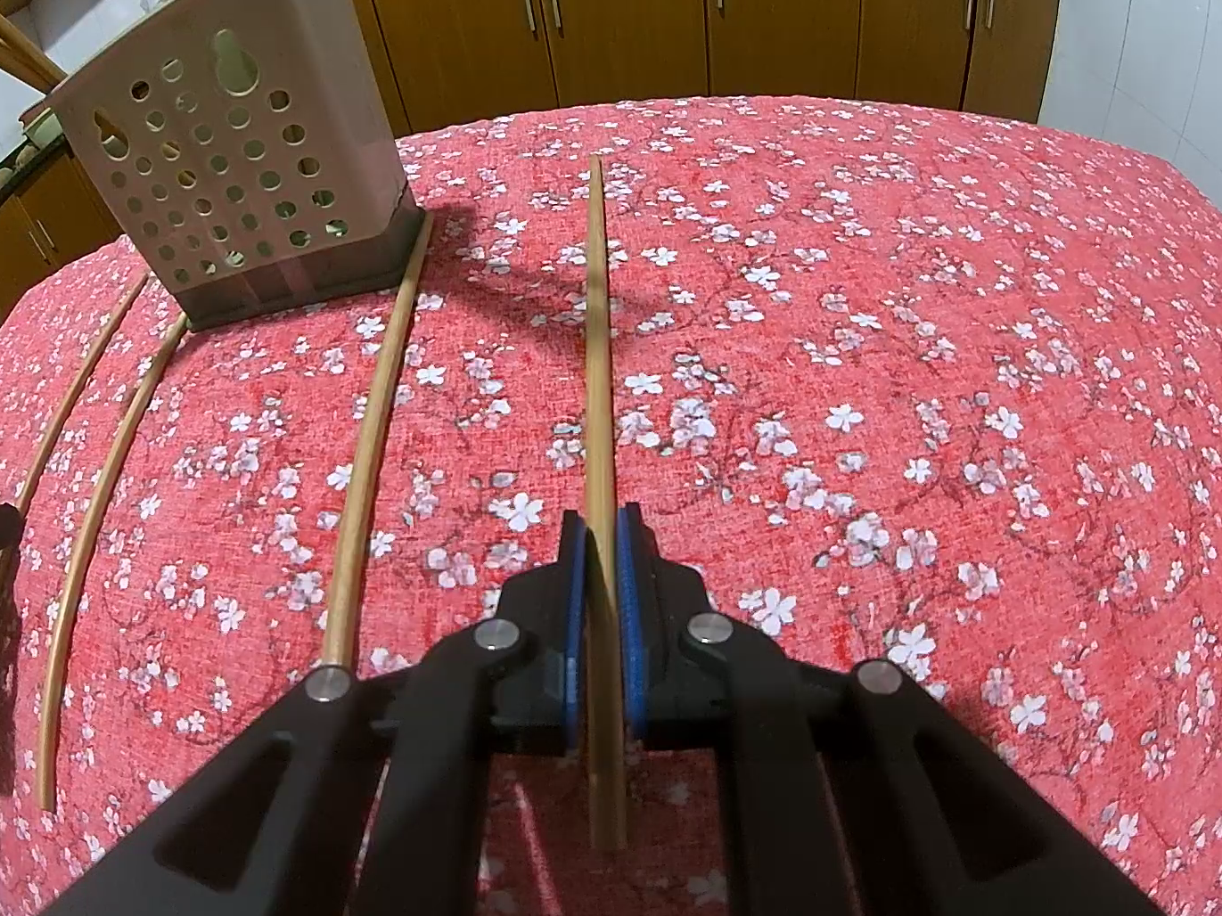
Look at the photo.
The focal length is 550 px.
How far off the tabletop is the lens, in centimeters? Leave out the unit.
12.1
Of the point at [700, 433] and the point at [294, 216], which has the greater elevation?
point at [294, 216]
